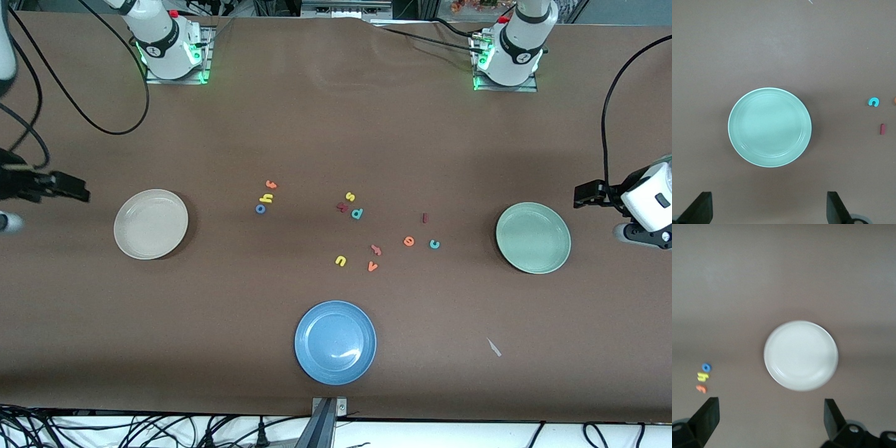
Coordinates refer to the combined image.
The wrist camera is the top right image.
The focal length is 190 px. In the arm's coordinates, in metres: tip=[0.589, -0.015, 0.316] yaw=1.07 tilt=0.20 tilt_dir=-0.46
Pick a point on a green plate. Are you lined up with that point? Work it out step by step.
Green plate: at (770, 127)
Going straight down, the gripper lands at: (776, 110)
Gap right in the picture: about -0.017 m
Gap up in the picture: about -0.044 m
Picture right, in the arm's axes = (cos(yaw), sin(yaw)) = (cos(1.07), sin(1.07)) = (0.480, 0.877)
Picture up, in the arm's axes = (-sin(yaw), cos(yaw)) = (-0.877, 0.480)
Move = gap right * picture right + gap up * picture up = -0.017 * (0.480, 0.877) + (-0.044) * (-0.877, 0.480) = (0.030, -0.036) m
Goal = tip + move = (0.589, -0.015) + (0.030, -0.036) = (0.619, -0.051) m
Distance to move = sqrt(0.030^2 + (-0.036)^2) = 0.047 m
Lined up (within 0.02 m)? 0.047 >= 0.02, so no
